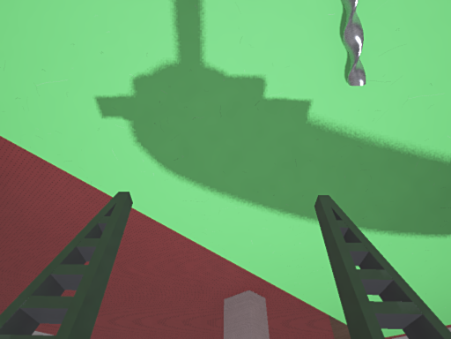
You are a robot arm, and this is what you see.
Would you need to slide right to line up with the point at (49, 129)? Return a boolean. False
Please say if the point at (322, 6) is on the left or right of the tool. Right.
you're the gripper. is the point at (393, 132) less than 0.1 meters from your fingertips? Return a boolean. False
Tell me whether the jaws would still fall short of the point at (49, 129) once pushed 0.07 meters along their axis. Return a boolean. True
